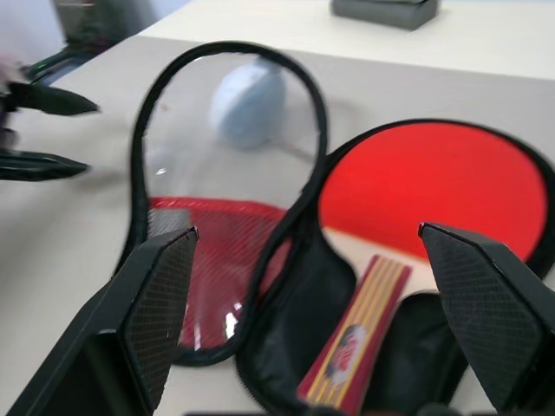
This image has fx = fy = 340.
Which object, the point at 222,93 or the point at 507,344, has more distance to the camera? Use a full sentence.
Answer:
In this photo, of the point at 222,93 and the point at 507,344, the more distant one is the point at 222,93.
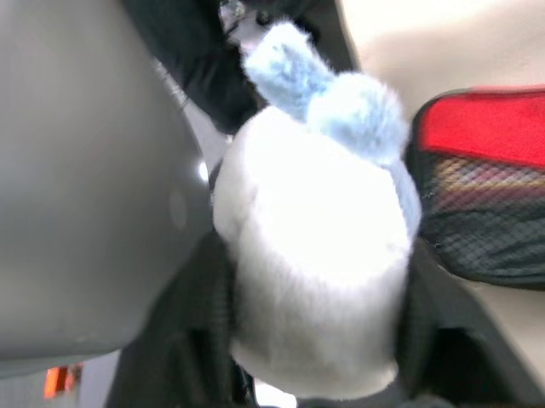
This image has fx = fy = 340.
Which object, the point at 523,227 or the point at 351,267, has more distance to the camera? Use a full sentence.
Answer:
In this photo, of the point at 523,227 and the point at 351,267, the more distant one is the point at 523,227.
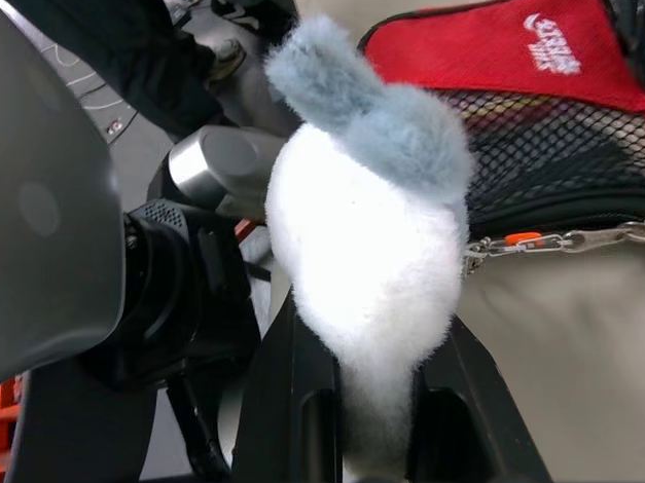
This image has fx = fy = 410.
Which object, the point at 484,84 or the point at 293,139, has more distance to the camera? Use a full sentence.
Answer:
In this photo, of the point at 484,84 and the point at 293,139, the more distant one is the point at 484,84.
